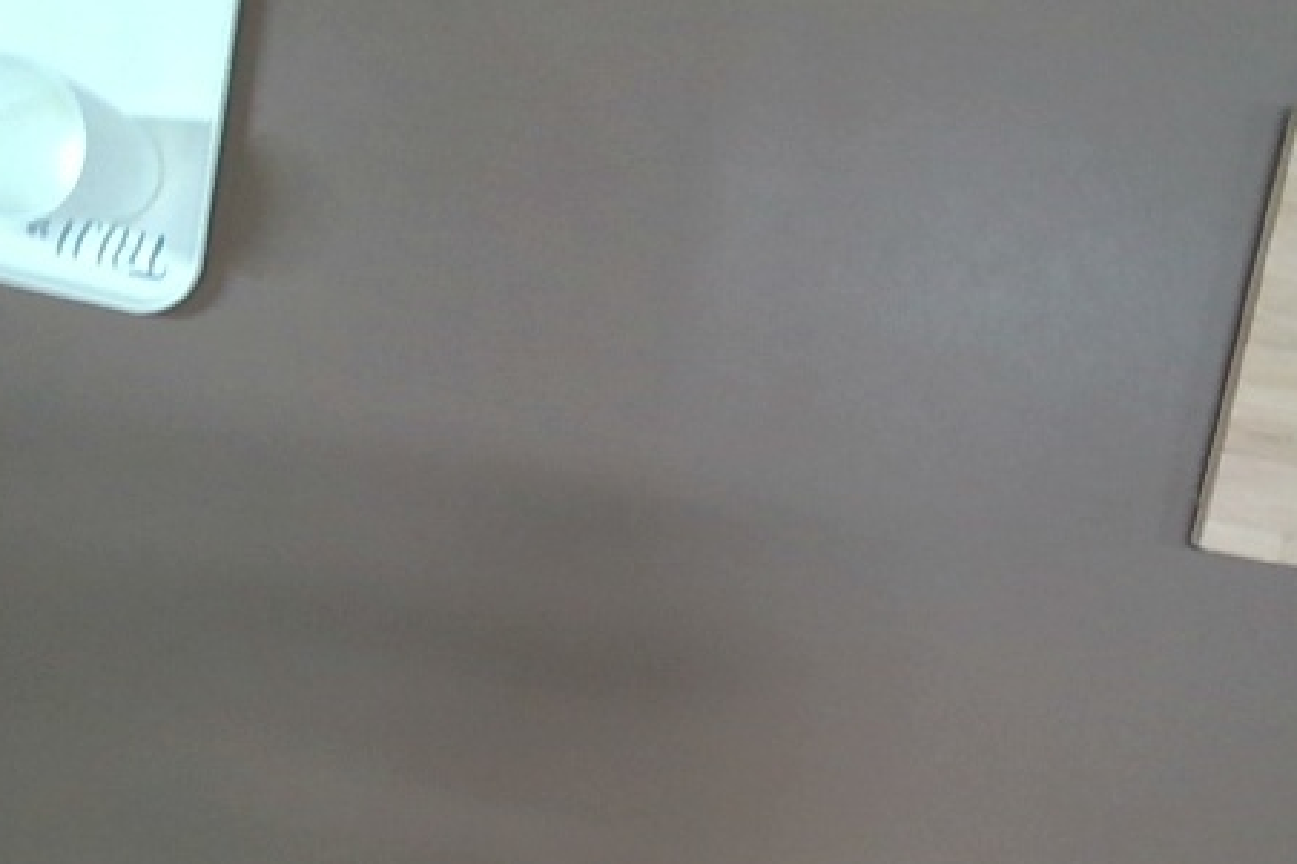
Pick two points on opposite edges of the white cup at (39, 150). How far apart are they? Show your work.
True size: about 7.5 cm
Edge pixels: (6, 217), (73, 83)
Apparent size = sqrt((73 - 6)^2 + (217 - 83)^2) = 150 px
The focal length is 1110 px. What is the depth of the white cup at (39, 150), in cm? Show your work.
Depth = focal length * true size / apparent size = 1110 * 7.5 / 150 = 55.5 cm
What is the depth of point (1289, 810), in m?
0.65
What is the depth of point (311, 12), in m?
0.59
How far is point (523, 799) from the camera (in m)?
0.66
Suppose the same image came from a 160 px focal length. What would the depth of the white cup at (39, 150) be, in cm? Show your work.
Depth = focal length * true size / apparent size = 160 * 7.5 / 150 = 8.0 cm
